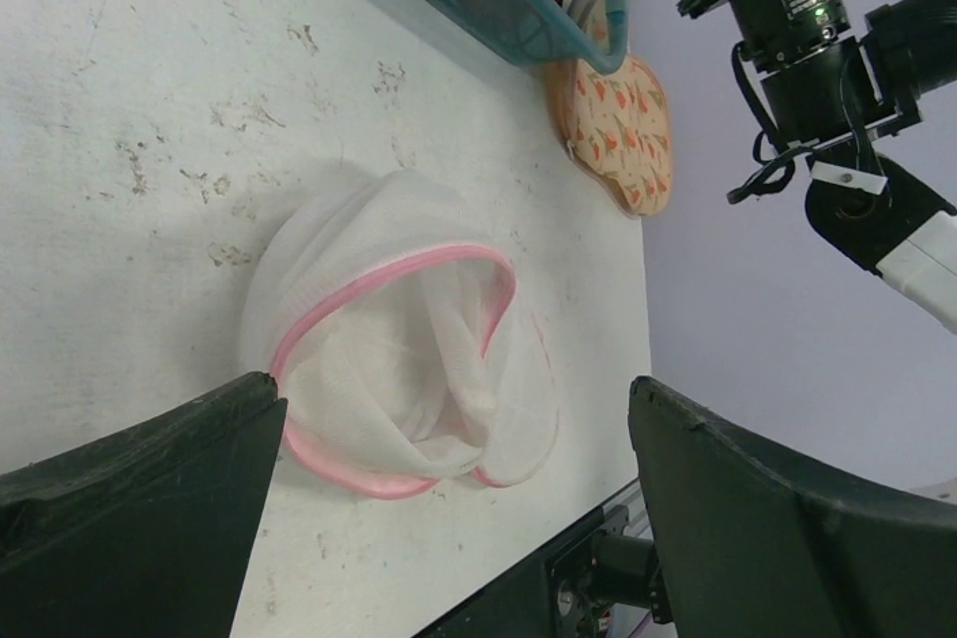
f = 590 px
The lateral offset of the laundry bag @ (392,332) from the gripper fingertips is 4.5 cm to the left.
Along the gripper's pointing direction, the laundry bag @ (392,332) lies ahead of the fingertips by 13.9 cm.
